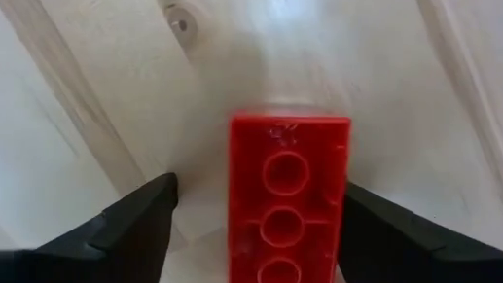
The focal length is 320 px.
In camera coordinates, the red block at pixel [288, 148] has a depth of 7.7 centimetres.
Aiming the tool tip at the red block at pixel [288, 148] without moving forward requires 0.7 centimetres right and 2.5 centimetres up.
